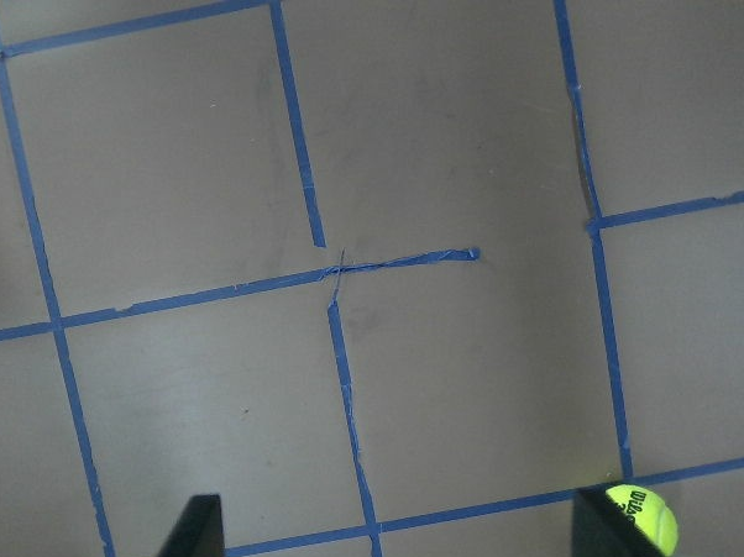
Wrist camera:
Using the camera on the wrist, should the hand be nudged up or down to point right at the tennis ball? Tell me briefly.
Down from the camera's view.

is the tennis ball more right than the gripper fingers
yes

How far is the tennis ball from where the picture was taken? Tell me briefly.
About 0.478 meters.

